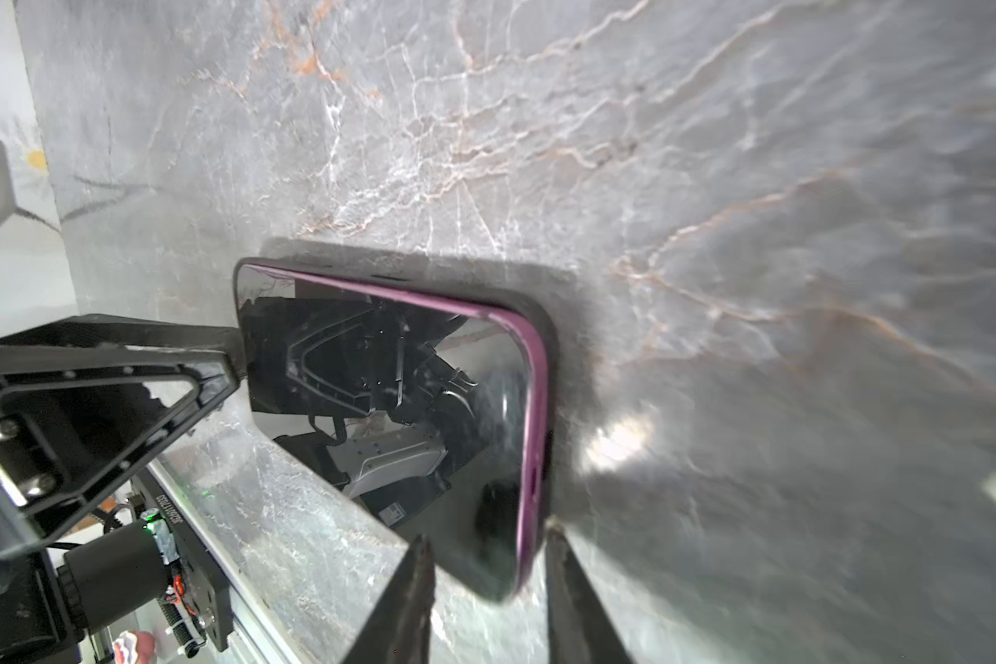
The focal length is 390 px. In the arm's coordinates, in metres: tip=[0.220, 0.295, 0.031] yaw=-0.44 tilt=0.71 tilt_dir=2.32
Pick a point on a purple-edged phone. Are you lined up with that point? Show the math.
Purple-edged phone: pixel (400, 380)
Going straight down, the gripper lands at: (499, 539)
Error right in the image ≈ -0.033 m
Error up in the image ≈ 0.033 m
Image right, in the arm's axes = (cos(yaw), sin(yaw)) = (cos(-0.44), sin(-0.44)) = (0.905, -0.426)
Image up, in the arm's axes = (-sin(yaw), cos(yaw)) = (0.426, 0.905)
Move = error right × image right + error up × image up = -0.033 × (0.905, -0.426) + 0.033 × (0.426, 0.905) = (-0.016, 0.044) m
Target = tip + move = (0.220, 0.295) + (-0.016, 0.044) = (0.204, 0.339) m
Length of the move = √((-0.016)² + 0.044²) = 0.047 m
Lined up (within 0.02 m)? 0.047 ≥ 0.02, so no
